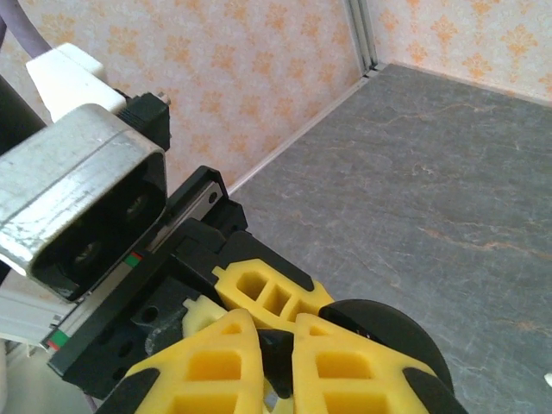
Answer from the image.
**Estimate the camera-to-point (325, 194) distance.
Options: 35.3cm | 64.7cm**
64.7cm

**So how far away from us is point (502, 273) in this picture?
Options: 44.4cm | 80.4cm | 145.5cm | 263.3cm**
44.4cm

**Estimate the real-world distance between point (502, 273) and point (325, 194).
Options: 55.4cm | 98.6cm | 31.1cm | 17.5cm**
31.1cm

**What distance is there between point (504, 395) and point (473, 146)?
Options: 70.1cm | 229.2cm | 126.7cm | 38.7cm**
38.7cm

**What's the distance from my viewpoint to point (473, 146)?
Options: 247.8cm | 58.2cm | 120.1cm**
58.2cm

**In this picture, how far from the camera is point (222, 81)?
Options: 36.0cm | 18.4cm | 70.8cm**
70.8cm

